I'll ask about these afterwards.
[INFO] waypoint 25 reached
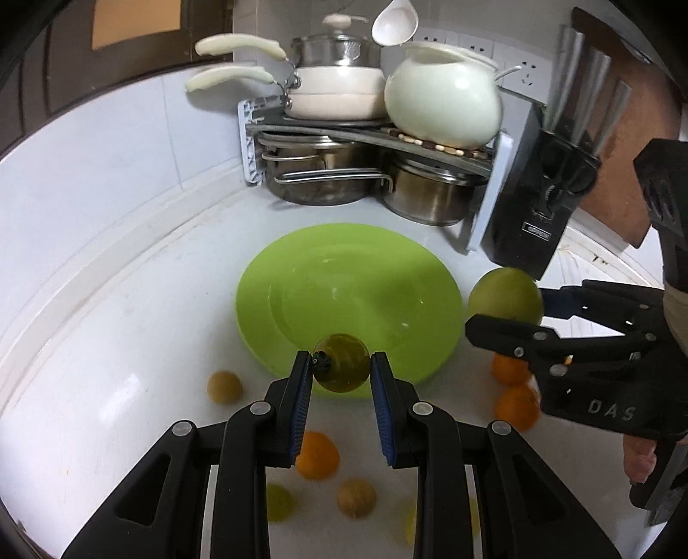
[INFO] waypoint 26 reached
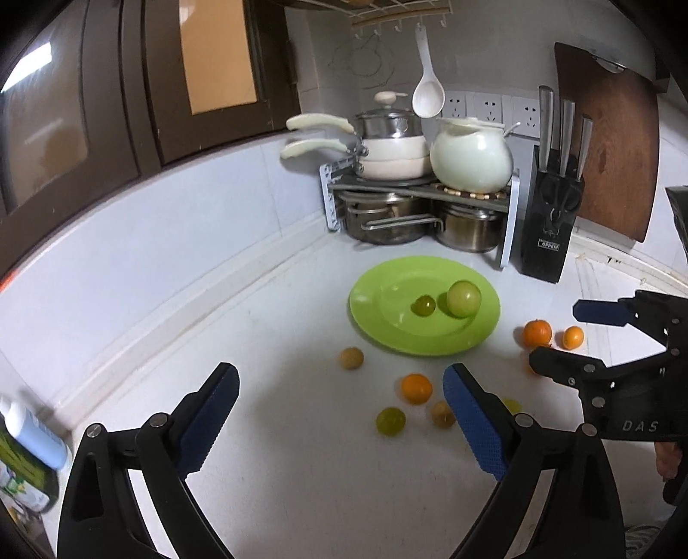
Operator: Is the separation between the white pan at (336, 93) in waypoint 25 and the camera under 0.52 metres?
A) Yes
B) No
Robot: A
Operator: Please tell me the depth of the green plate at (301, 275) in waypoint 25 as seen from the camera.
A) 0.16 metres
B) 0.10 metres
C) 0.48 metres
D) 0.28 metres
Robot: D
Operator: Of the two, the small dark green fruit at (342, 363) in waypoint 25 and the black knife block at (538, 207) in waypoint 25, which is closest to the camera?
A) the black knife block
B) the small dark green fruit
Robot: B
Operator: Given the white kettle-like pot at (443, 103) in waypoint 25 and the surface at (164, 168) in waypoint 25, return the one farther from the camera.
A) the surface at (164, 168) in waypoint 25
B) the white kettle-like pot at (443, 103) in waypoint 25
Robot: A
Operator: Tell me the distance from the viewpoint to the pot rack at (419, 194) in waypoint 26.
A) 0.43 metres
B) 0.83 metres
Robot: A
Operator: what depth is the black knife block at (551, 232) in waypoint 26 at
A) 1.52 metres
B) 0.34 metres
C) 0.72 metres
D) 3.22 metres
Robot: B
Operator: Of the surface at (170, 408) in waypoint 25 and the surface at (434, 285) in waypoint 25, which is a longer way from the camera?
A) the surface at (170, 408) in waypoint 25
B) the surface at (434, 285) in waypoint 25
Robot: B
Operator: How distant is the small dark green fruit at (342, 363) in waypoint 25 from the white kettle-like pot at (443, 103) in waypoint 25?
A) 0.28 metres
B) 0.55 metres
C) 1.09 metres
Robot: A
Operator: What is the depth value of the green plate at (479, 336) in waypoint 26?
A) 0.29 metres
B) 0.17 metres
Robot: A
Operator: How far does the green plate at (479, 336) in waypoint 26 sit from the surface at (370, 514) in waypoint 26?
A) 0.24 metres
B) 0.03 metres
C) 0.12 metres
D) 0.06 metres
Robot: A
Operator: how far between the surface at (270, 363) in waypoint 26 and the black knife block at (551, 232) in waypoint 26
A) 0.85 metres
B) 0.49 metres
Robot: B
